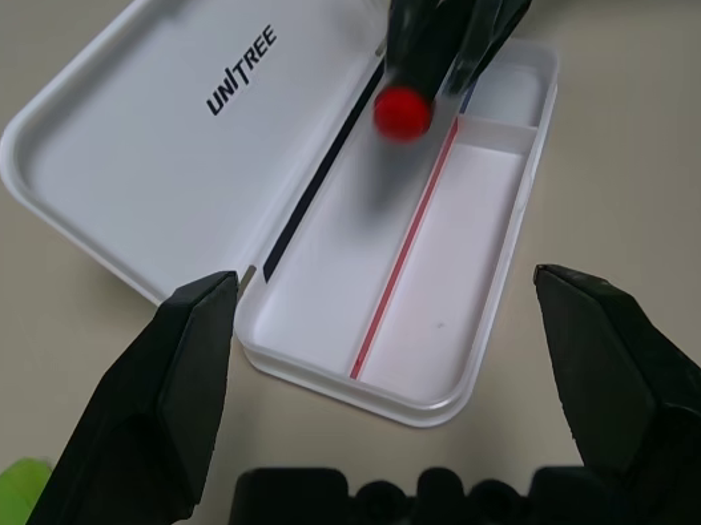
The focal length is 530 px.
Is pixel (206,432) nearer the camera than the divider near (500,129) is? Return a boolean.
true
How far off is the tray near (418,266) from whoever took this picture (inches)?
The depth is 8.3in.
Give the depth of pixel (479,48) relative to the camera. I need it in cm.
Looks like 17.8cm.
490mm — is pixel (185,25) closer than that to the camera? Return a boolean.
true
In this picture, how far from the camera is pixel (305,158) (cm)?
About 23.5cm from the camera.
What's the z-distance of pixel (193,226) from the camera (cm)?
The depth is 19.1cm.
